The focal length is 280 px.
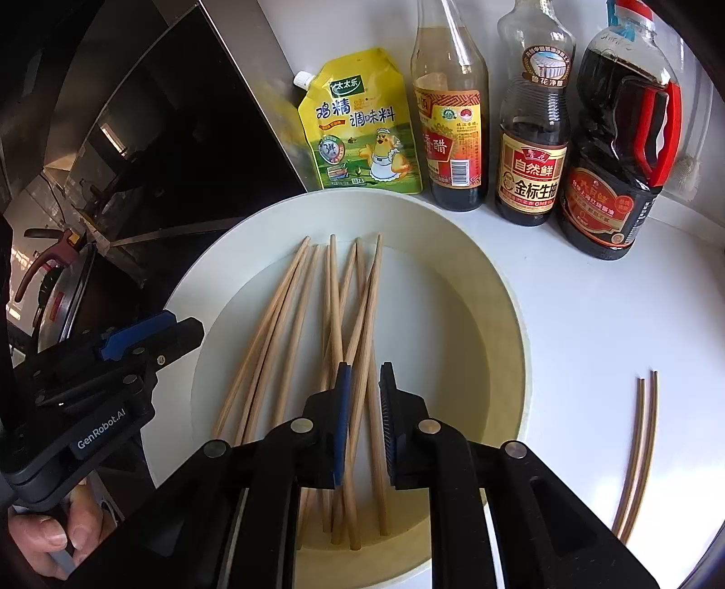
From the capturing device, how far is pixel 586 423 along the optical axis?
0.488ft

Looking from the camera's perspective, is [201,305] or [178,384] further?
[201,305]

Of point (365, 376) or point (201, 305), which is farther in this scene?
point (201, 305)

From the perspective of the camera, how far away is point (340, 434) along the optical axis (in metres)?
0.077

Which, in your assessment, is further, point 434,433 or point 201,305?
point 201,305

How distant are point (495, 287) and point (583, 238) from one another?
155 millimetres

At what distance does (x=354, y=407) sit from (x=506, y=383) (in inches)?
3.82

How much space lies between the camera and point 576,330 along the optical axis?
18.4 centimetres

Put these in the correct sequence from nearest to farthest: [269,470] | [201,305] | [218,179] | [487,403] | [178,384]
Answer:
[269,470], [487,403], [178,384], [201,305], [218,179]

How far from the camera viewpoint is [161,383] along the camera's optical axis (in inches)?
7.77

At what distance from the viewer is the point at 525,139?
16.5 cm

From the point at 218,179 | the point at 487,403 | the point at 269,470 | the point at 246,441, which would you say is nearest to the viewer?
the point at 269,470

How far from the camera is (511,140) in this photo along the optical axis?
0.578 ft

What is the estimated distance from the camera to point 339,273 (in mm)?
241

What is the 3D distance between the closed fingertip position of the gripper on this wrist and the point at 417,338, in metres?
0.078

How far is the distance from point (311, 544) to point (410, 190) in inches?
13.81

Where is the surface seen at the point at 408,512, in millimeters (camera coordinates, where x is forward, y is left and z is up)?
(141, -28, -130)

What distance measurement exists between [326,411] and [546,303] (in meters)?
0.209

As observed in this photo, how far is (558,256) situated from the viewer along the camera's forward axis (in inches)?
8.61

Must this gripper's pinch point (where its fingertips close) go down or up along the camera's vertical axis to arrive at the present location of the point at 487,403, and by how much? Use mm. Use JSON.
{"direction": "down", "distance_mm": 25}

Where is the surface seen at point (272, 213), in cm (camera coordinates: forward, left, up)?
(22.9, 8.2, 8.5)

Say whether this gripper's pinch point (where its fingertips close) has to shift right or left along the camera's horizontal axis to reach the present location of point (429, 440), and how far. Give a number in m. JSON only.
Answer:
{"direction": "right", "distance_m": 0.017}

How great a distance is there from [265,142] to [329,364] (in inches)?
9.01

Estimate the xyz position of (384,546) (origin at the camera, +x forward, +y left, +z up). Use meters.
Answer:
(0.126, -0.013, -0.147)

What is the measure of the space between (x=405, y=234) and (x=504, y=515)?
19.7cm

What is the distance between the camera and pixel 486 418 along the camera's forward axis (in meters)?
0.157

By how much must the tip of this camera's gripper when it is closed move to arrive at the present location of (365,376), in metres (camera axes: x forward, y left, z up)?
(0.056, 0.000, -0.009)
